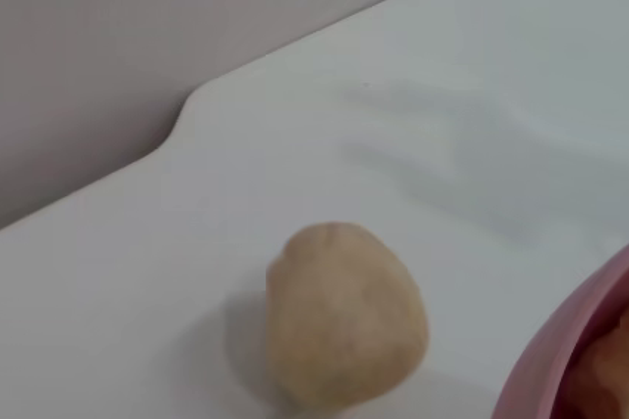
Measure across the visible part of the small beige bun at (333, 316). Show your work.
Real size ≈ 5.4 cm
Edges: (266, 316), (425, 316)
Apparent size = 425 - 266 = 159 px
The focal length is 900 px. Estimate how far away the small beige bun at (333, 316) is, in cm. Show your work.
Depth = focal length × real size / apparent size = 900 × 5.4 / 159 = 30.6 cm
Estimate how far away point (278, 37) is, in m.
0.48
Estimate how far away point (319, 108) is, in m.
0.46
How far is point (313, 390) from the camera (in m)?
0.30
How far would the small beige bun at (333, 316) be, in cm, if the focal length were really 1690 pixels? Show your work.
Depth = focal length × real size / apparent size = 1690 × 5.4 / 159 = 57.4 cm
